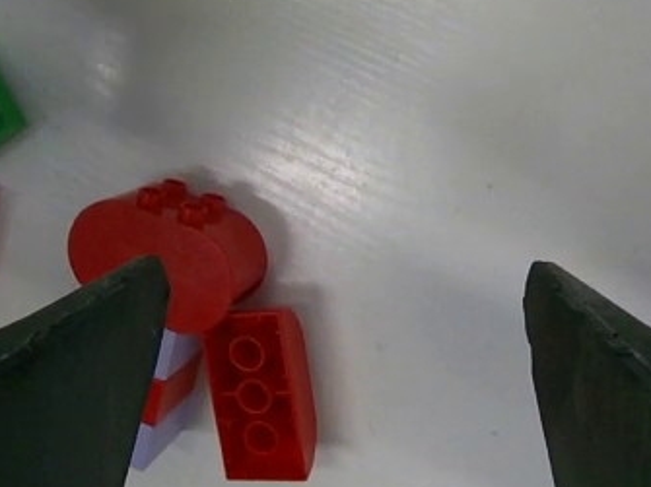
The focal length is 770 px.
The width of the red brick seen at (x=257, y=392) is 1.4 in.
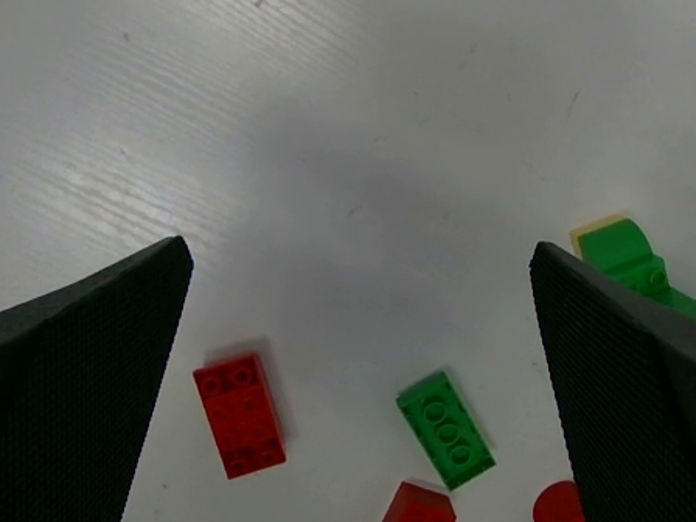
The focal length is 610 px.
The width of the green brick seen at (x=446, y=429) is 1.2 in.
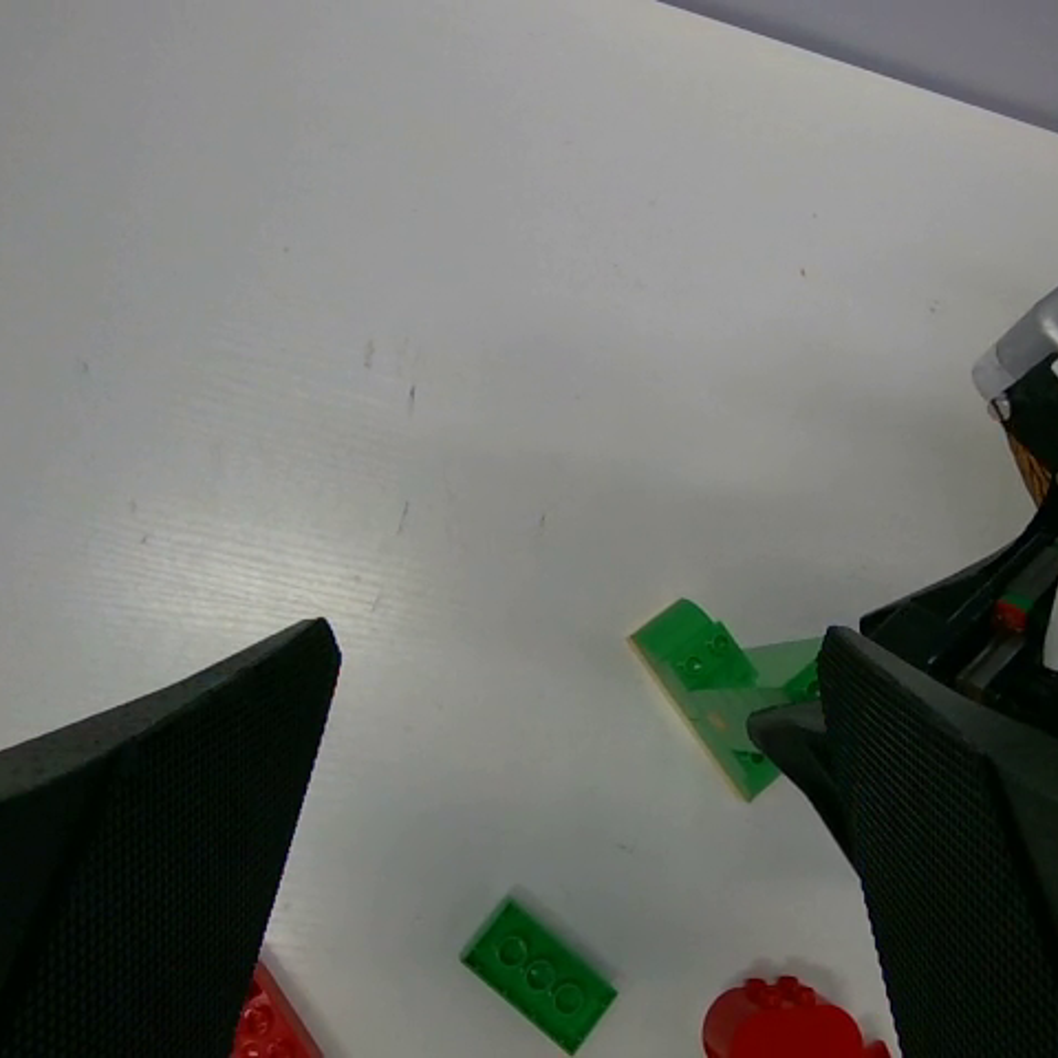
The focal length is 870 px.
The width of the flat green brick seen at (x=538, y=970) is 1.3 in.
